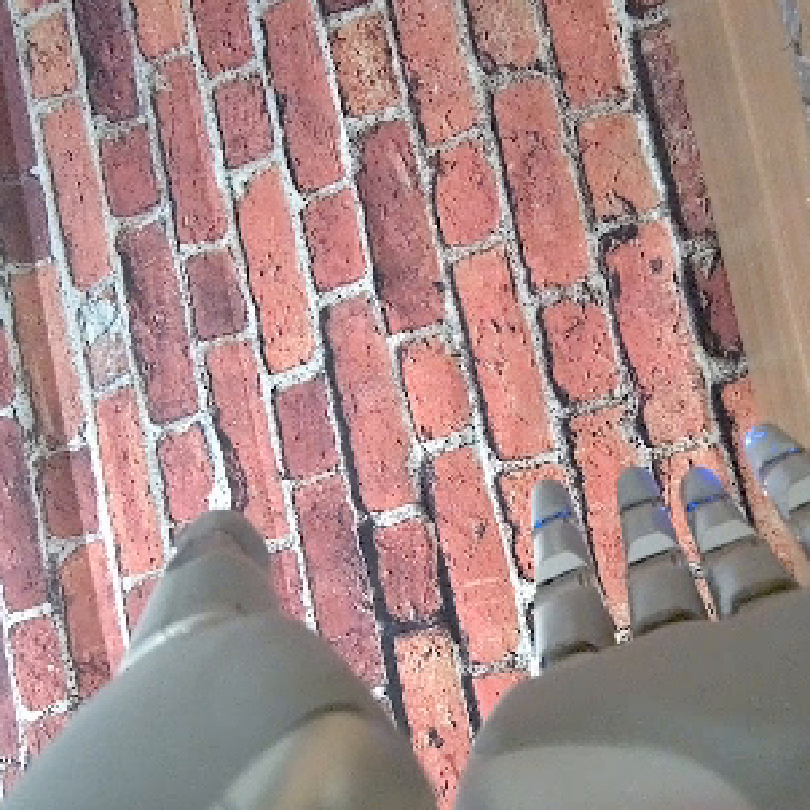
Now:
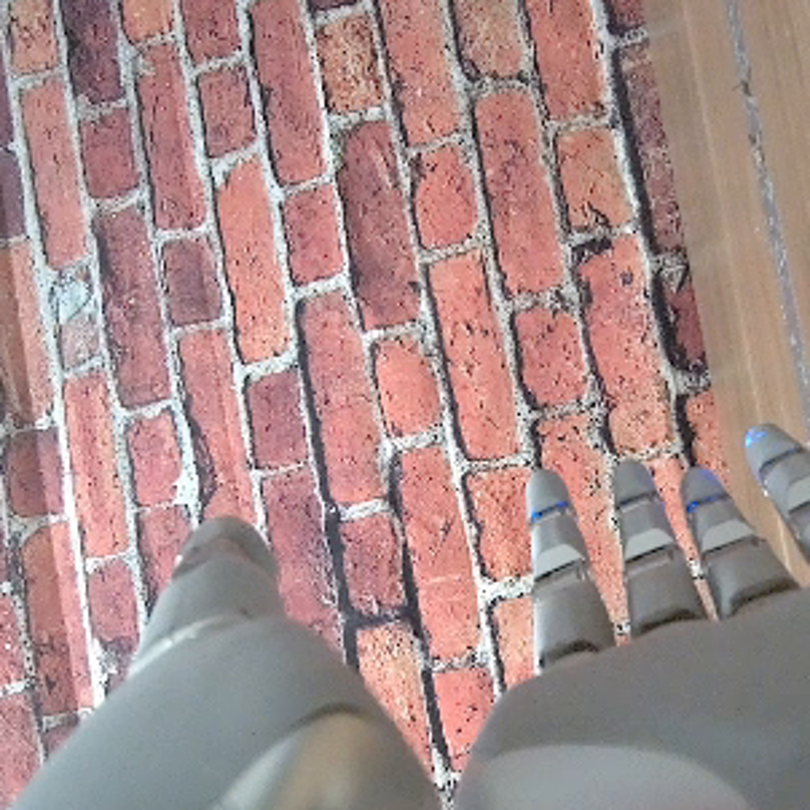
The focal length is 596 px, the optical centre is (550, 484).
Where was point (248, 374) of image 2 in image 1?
[275, 384]
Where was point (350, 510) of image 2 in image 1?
[382, 517]
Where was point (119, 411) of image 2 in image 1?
[149, 428]
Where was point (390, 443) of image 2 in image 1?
[420, 447]
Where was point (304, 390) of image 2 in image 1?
[332, 397]
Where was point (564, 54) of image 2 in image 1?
[582, 40]
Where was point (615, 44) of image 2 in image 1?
[634, 25]
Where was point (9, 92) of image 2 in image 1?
[30, 117]
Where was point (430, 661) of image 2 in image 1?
[470, 666]
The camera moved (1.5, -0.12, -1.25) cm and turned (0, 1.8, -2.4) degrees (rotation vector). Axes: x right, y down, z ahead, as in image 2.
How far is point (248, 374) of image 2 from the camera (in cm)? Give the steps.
In image 1: (275, 384)
Lens distortion: small, but non-square pixels can throw off triangulation
Depth by eye ≈ 58.4 cm
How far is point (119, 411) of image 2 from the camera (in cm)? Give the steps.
In image 1: (149, 428)
Lens distortion: small
With the camera's turn undone = (149, 428) rotated by (0, -1.8, 2.4) degrees = (124, 409)
Parallax in x = 124 - 119 = 5 px, too small to triangulate
Depth by eye ≈ 60.6 cm
